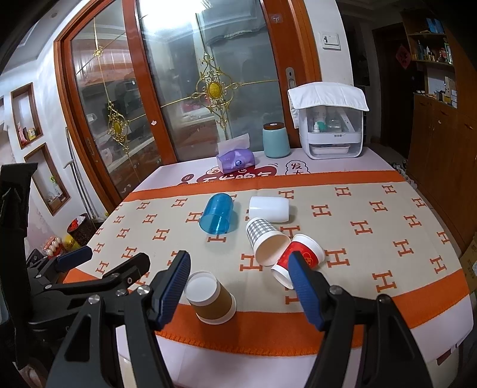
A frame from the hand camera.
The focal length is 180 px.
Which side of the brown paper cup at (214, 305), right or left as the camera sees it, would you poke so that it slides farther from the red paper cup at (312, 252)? right
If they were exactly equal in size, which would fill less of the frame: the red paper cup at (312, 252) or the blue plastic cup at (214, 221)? the blue plastic cup
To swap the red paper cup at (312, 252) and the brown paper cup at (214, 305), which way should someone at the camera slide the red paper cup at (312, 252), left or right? left
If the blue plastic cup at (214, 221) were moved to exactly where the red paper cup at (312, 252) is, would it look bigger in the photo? yes
